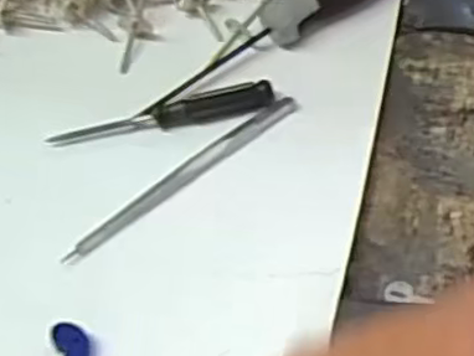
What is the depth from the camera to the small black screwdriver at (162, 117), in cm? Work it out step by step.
Opposite edges: (52, 145), (273, 91)
Real size parallel to the image plane ≈ 9.5 cm
Apparent size = sqrt((273 - 52)^2 + (145 - 91)^2) = 228 px
Focal length ≈ 790 px
Distance = focal length * real size / apparent size = 790 * 9.5 / 228 = 32.9 cm
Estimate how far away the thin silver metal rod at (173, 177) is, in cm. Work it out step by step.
Opposite edges: (61, 260), (293, 99)
Real size parallel to the image plane ≈ 11.1 cm
Apparent size = sqrt((293 - 61)^2 + (260 - 99)^2) = 282 px
Distance = focal length * real size / apparent size = 790 * 11.1 / 282 = 31.1 cm
